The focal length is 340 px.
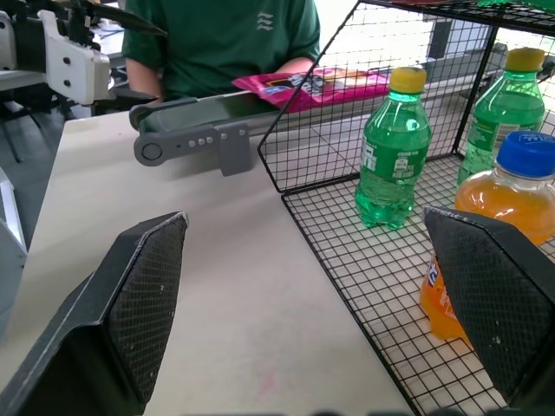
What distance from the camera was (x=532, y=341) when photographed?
2.42 inches

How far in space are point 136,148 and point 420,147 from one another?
0.30 metres

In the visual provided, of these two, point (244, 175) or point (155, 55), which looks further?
point (155, 55)

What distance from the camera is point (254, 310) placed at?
28.3 centimetres

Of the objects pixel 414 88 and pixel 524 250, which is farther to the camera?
pixel 414 88

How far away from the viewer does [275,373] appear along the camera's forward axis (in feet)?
0.79

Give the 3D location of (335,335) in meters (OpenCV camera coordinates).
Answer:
(0.048, 0.101, 0.262)

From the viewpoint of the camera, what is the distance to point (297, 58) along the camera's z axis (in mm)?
944

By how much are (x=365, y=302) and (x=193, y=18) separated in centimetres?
77.8

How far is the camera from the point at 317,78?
1.599 ft

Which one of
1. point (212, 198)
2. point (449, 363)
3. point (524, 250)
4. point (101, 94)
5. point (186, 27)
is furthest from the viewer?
point (186, 27)

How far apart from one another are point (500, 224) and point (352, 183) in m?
0.35

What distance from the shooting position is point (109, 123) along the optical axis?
1.959 ft

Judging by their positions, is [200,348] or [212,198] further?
[212,198]

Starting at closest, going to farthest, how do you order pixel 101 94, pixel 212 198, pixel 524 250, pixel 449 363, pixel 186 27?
pixel 524 250 < pixel 449 363 < pixel 101 94 < pixel 212 198 < pixel 186 27

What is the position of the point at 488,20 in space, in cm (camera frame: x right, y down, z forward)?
(13.2, -11.4, 20.7)

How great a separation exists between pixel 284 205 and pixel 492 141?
0.22 metres

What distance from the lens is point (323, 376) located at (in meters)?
0.24

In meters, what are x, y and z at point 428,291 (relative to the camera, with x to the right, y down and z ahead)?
(0.114, 0.064, 0.249)

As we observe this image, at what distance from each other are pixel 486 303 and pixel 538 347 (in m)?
0.01

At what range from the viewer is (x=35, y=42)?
28.7 cm

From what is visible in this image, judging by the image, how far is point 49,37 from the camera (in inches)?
11.23

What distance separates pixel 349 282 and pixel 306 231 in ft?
0.25
